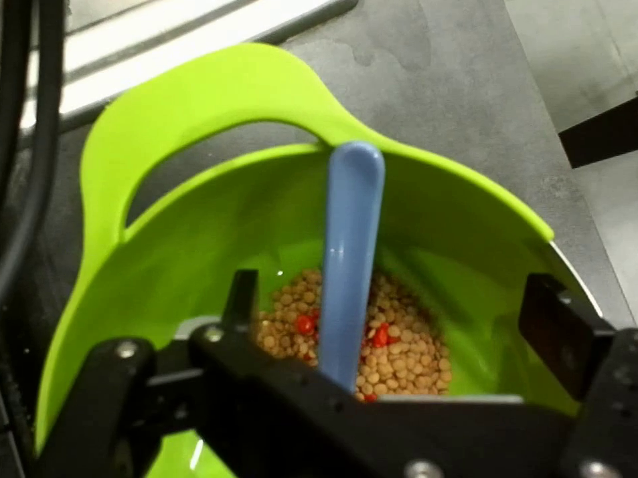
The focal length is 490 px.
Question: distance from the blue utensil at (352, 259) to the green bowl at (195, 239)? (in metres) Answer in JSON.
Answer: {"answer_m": 0.064}

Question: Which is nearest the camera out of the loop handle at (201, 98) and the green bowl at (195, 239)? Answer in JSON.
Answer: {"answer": "loop handle"}

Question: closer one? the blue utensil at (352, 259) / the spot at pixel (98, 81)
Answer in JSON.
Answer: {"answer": "blue utensil at (352, 259)"}

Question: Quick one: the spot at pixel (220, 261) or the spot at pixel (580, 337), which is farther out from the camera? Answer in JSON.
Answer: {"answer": "spot at pixel (220, 261)"}

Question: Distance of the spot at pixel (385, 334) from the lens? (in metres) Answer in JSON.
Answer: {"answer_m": 0.222}

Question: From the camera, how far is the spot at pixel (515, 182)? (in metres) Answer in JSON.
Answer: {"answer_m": 0.240}

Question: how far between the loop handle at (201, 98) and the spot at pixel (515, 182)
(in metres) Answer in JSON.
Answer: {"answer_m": 0.157}

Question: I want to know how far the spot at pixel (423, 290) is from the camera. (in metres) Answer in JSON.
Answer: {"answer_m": 0.225}

